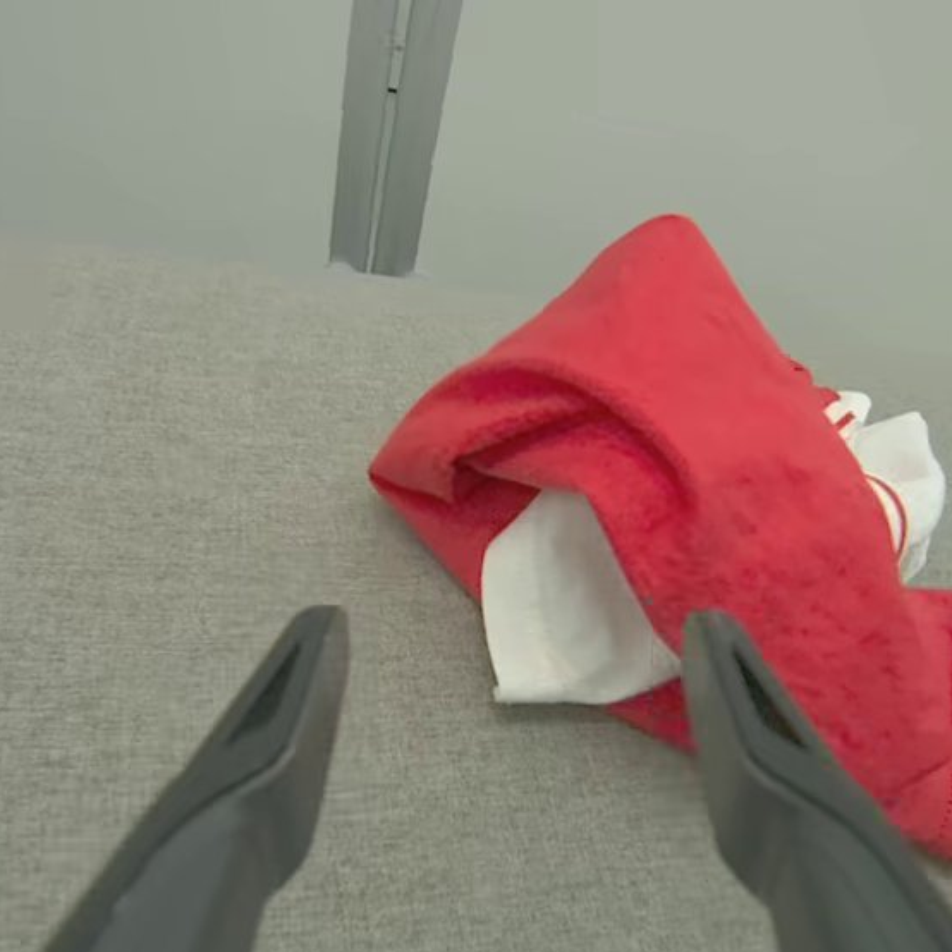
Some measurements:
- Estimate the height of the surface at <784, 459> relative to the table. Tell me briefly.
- It's 8.0 centimeters up.
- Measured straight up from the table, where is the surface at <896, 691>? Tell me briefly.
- It's 5.1 centimeters up.
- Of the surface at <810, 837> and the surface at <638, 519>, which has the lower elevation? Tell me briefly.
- The surface at <638, 519> is lower.
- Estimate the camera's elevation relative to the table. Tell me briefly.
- It's 18.2 centimeters up.
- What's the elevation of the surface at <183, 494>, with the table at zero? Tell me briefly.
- It's 0.0 centimeters up.
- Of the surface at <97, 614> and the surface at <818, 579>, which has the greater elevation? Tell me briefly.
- It's the surface at <818, 579>.
